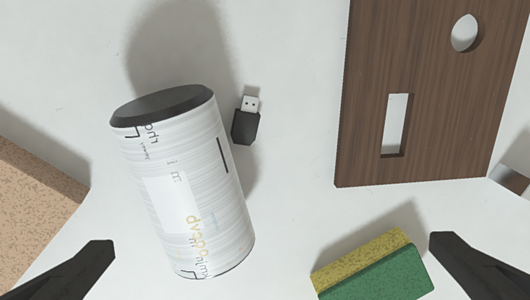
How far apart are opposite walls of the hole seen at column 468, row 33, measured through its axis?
0.028 m

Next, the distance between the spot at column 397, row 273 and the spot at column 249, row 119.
0.192 m

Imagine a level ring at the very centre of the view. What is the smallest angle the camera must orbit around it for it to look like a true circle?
24°

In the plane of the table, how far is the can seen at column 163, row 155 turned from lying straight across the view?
77°

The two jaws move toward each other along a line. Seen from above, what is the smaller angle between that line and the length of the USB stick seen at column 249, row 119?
75°

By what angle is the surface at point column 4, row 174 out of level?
0°

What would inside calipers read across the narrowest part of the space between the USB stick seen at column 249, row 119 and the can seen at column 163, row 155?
0.011 m

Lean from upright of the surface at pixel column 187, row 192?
86°

